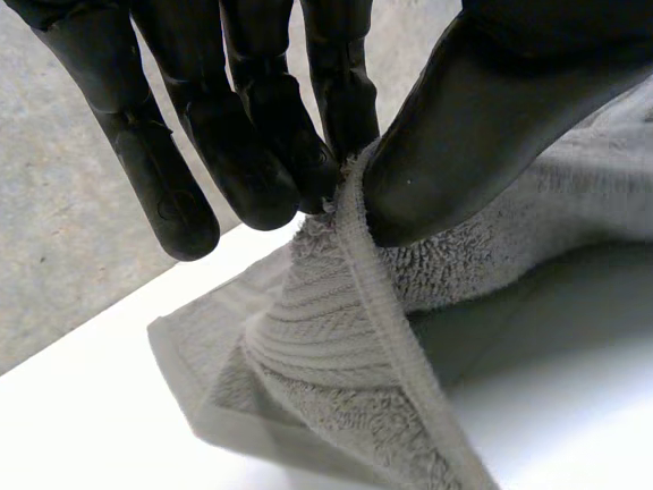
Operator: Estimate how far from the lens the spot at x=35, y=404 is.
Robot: The distance from the camera to the spot at x=35, y=404 is 16.1 in.
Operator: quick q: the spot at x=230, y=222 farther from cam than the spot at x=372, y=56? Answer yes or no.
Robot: No
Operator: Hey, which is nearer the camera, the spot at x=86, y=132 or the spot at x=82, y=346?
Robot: In the depth comparison of the spot at x=86, y=132 and the spot at x=82, y=346, the closer one is the spot at x=82, y=346.
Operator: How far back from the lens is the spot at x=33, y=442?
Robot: The distance between the camera and the spot at x=33, y=442 comes out to 13.4 in.
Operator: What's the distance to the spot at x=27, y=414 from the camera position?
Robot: The picture puts the spot at x=27, y=414 at a depth of 15.6 in.
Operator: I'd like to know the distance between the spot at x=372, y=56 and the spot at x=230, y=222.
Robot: The segment joining the spot at x=372, y=56 and the spot at x=230, y=222 has a length of 17.6 in.
